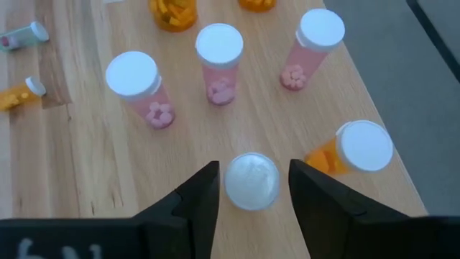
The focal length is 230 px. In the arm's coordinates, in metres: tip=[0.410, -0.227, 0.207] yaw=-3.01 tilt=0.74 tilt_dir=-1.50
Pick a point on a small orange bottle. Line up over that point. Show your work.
Small orange bottle: pixel (360, 147)
Where the gripper would land: (255, 170)
Error right in the picture ≈ 0.051 m
Error up in the picture ≈ 0.011 m
Picture right, in the arm's axes = (cos(yaw), sin(yaw)) = (cos(-3.01), sin(-3.01)) = (-0.991, -0.131)
Picture up, in the arm's axes = (-sin(yaw), cos(yaw)) = (0.131, -0.991)
Move = error right × picture right + error up × picture up = 0.051 × (-0.991, -0.131) + 0.011 × (0.131, -0.991) = (-0.049, -0.018) m
Target = tip + move = (0.410, -0.227) + (-0.049, -0.018) = (0.361, -0.245) m
Distance to move = √((-0.049)² + (-0.018)²) = 0.052 m
Lined up already (within 0.02 m)? 0.052 ≥ 0.02, so no
